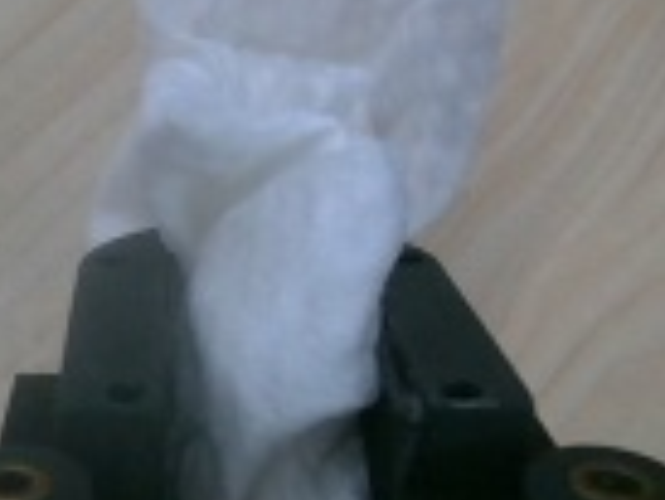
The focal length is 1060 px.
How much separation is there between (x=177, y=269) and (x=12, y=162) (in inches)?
2.45

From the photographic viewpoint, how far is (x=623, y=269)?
0.540ft

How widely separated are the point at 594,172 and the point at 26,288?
0.292 feet

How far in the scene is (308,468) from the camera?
88 millimetres

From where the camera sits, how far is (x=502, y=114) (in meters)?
0.173

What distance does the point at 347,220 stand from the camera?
0.092 meters

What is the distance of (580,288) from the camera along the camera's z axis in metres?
0.161

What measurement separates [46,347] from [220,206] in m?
0.051

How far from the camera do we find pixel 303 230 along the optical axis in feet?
0.302

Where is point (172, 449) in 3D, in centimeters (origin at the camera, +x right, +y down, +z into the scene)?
(-1.2, 1.5, 8.0)

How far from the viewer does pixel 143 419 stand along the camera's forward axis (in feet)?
0.246

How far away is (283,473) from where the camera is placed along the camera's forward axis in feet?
0.286

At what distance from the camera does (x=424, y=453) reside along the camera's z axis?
7.9cm

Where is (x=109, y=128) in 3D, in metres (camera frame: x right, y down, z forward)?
(-0.034, -0.018, 0.154)

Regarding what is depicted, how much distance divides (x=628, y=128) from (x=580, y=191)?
16mm

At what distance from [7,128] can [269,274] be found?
0.248ft

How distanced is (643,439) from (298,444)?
79 millimetres

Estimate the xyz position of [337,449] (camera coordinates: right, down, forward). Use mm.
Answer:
(0, 17, 89)
